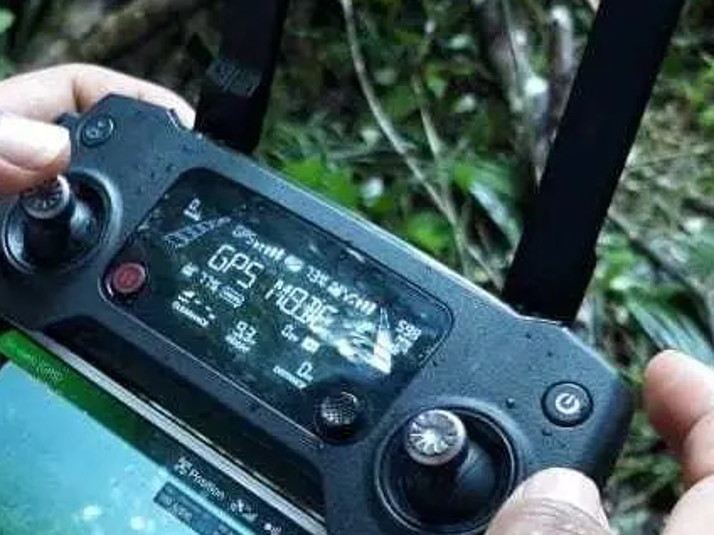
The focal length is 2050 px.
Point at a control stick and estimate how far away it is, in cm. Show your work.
Position in the image: (447, 470)
Edges: (416, 414), (477, 522)
Size in the image = sqrt((477 - 416)^2 + (522 - 414)^2) = 124 px
Actual size: about 2.5 cm
Depth = focal length * actual size / size in the image = 2050 * 2.5 / 124 = 41.3 cm
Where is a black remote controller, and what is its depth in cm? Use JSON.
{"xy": [298, 300], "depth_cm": 43.5}
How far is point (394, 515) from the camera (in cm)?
41.4
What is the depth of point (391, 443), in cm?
41.7
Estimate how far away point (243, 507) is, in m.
0.43
